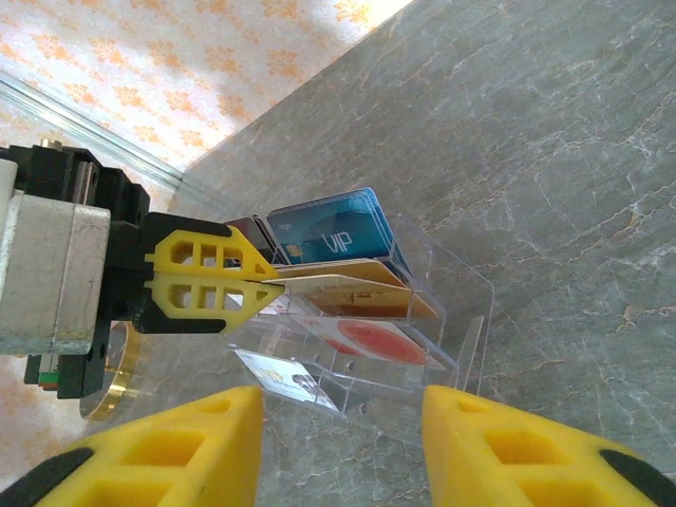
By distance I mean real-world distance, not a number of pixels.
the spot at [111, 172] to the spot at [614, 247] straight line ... 25.6 cm
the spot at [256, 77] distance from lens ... 63.0 cm
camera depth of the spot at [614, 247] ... 21.6 cm
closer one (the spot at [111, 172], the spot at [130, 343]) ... The spot at [111, 172]
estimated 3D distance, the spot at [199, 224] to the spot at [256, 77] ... 51.4 cm
